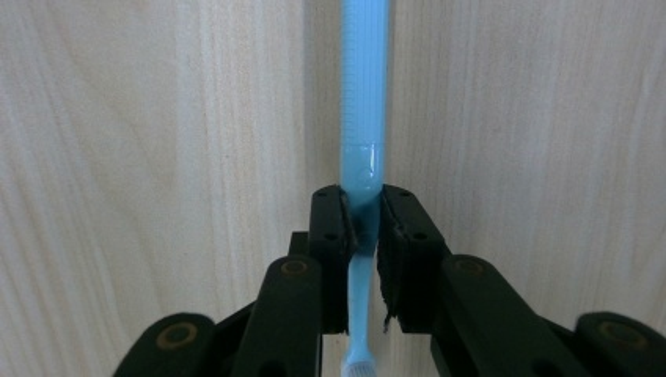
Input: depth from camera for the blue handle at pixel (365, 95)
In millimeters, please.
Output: around 86 millimeters
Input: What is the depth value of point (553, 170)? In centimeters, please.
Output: around 12.1 centimeters
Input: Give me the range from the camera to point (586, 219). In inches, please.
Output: around 5.0 inches
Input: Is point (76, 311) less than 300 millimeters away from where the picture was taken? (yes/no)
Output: yes
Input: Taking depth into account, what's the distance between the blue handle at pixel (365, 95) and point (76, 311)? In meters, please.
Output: around 0.141 meters
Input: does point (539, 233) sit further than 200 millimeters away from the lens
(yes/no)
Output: no
